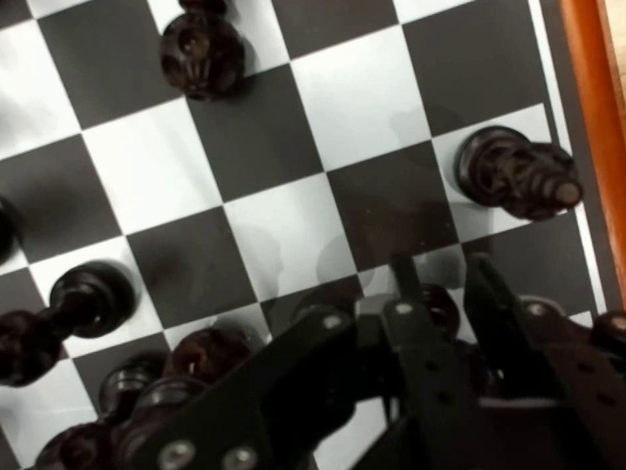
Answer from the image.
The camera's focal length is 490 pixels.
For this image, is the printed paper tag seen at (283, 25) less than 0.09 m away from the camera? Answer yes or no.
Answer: I can't tell, because I don't see any printed paper tag.
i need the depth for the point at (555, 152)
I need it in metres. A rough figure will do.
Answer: Roughly 0.12 m
